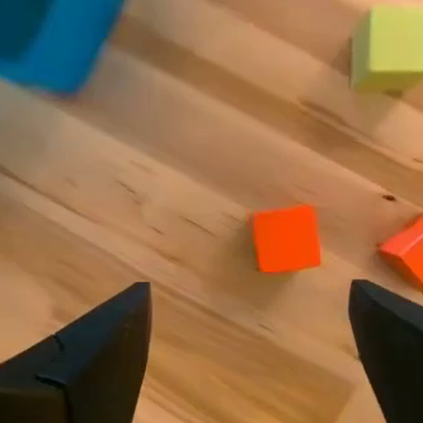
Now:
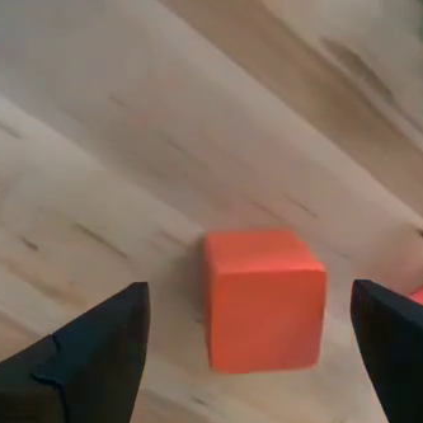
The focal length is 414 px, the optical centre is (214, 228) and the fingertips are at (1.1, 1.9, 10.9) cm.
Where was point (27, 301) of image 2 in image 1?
[158, 266]
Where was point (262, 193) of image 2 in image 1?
[282, 186]
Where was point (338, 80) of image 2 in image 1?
[311, 118]
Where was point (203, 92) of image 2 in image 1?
[240, 135]
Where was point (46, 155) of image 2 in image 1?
[164, 180]
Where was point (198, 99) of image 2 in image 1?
[238, 139]
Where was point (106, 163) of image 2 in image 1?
[196, 181]
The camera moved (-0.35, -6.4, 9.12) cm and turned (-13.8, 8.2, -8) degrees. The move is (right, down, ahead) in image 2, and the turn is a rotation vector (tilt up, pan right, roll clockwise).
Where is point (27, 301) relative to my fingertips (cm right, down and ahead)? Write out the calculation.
Match in image 1: (158, 266)
Lens distortion: small
With the camera's turn undone = (158, 266) rotated by (13.8, -8.2, 8) degrees = (97, 153)
Disparity in y = 153 - 301 = -148 px
Pixels from centre = 153 - 228 = -75 px
Depth = (focal length * move down - pixels from centre * move ahead) / disparity = (414 * (-6.4) - (-75) * 9.12) / (-148) = (-2649.6 - (-684)) / (-148) = -1965.6 / (-148) = 13.3 cm
Right of the camera = (x - centre x) * depth / focal length = (27 - 214) * 13.3 / 414 = -6.0 cm
Down from the camera = (y - centre y) * depth / focal length = (301 - 228) * 13.3 / 414 = 2.3 cm
Offset = (right, down, depth) - fingertips = (-6.0, 2.3, 13.3) - (1.1, 1.9, 10.9) = (-7.1, 0.4, 2.4) cm
If I closed now, would that point be between the fingertips? no
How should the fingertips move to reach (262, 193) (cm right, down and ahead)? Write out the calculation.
Match in image 1: (282, 186)
Lens distortion: small
With the camera's turn undone = (282, 186) rotated by (13.8, -8.2, 8) degrees = (237, 89)
Disparity in y = 89 - 193 = -104 px
Pixels from centre = 89 - 228 = -139 px
Depth = (focal length * move down - pixels from centre * move ahead) / disparity = (414 * (-6.4) - (-139) * 9.12) / (-104) = (-2649.6 - (-1267.68)) / (-104) = -1381.92 / (-104) = 13.3 cm
Right of the camera = (x - centre x) * depth / focal length = (262 - 214) * 13.3 / 414 = 1.5 cm
Down from the camera = (y - centre y) * depth / focal length = (193 - 228) * 13.3 / 414 = -1.1 cm
Offset = (right, down, depth) - fingertips = (1.5, -1.1, 13.3) - (1.1, 1.9, 10.9) = (0.4, -3.0, 2.4) cm
If I closed now, would that point be between the fingertips? no
